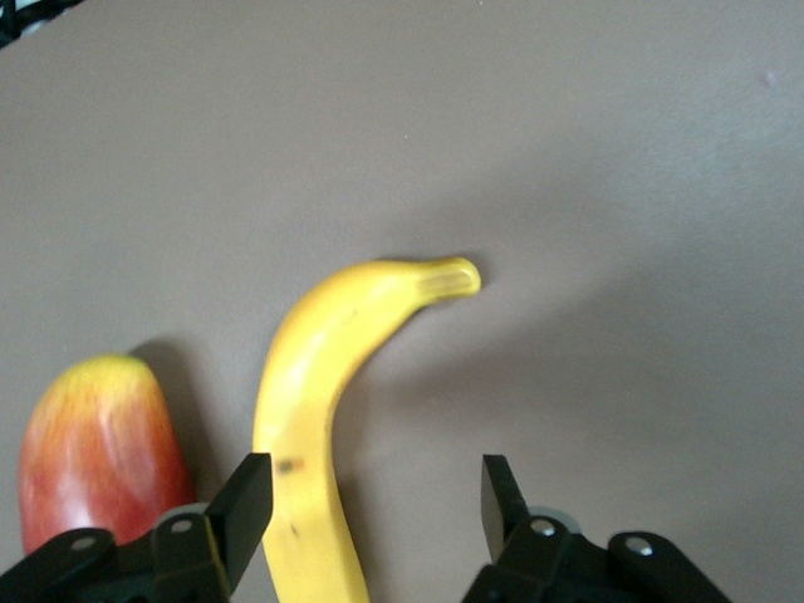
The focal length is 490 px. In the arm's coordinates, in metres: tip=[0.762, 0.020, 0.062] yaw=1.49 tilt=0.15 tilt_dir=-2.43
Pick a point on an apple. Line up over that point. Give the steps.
Apple: pixel (102, 461)
Where the gripper would land: (399, 441)
Offset right in the picture ≈ -0.114 m
Offset up in the picture ≈ 0.004 m
Picture right, in the arm's axes = (cos(yaw), sin(yaw)) = (cos(1.49), sin(1.49)) = (0.081, 0.997)
Picture up, in the arm's axes = (-sin(yaw), cos(yaw)) = (-0.997, 0.081)
Move = offset right * picture right + offset up * picture up = -0.114 * (0.081, 0.997) + 0.004 * (-0.997, 0.081) = (-0.013, -0.113) m
Target = tip + move = (0.762, 0.020) + (-0.013, -0.113) = (0.749, -0.093) m
Length of the move = sqrt((-0.013)^2 + (-0.113)^2) = 0.114 m
Lined up before moving (within 0.02 m)? 0.114 >= 0.02, so no
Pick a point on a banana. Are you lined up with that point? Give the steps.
Banana: pixel (344, 319)
Where the gripper would land: (399, 441)
Offset right in the picture ≈ -0.016 m
Offset up in the picture ≈ 0.058 m
Picture right, in the arm's axes = (cos(yaw), sin(yaw)) = (cos(1.49), sin(1.49)) = (0.081, 0.997)
Picture up, in the arm's axes = (-sin(yaw), cos(yaw)) = (-0.997, 0.081)
Move = offset right * picture right + offset up * picture up = -0.016 * (0.081, 0.997) + 0.058 * (-0.997, 0.081) = (-0.059, -0.011) m
Target = tip + move = (0.762, 0.020) + (-0.059, -0.011) = (0.703, 0.009) m
Length of the move = sqrt((-0.059)^2 + (-0.011)^2) = 0.060 m
Lined up (within 0.02 m)? 0.060 >= 0.02, so no
